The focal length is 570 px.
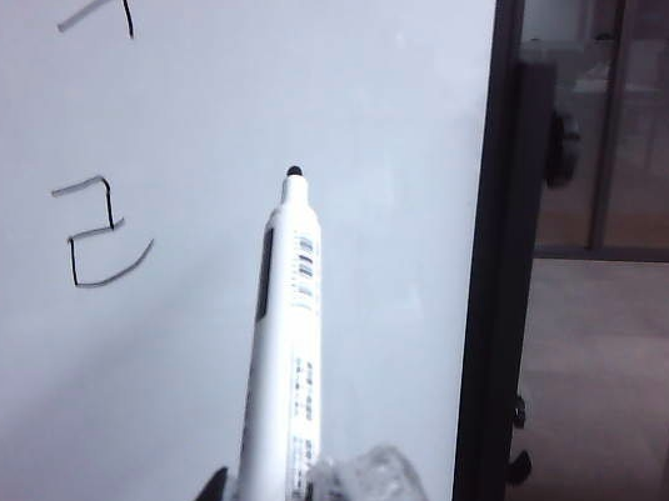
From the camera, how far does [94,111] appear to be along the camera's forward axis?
0.376 m

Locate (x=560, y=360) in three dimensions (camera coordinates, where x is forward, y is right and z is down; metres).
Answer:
(2.103, 0.833, 0.405)

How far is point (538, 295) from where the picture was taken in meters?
2.652

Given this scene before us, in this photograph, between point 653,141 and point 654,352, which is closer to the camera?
point 654,352

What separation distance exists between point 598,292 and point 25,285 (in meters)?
2.686

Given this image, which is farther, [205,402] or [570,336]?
[570,336]

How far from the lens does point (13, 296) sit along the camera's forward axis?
1.384 feet

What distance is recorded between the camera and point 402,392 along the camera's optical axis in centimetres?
43.6

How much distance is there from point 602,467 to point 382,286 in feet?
4.826

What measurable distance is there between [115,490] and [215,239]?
0.246 meters

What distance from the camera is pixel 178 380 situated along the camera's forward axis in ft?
1.446

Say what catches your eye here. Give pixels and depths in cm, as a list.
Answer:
- marker pen (286, 345): 11.6 cm
- short angled stroke (91, 6): 35.5 cm

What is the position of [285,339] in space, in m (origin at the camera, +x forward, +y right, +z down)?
(0.117, -0.010, 0.018)

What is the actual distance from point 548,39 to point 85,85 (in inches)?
106.78

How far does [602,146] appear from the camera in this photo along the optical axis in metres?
2.794

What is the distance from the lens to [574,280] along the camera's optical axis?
2.803 metres

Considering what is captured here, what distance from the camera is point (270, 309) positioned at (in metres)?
0.122

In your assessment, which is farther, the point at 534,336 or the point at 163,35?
the point at 534,336
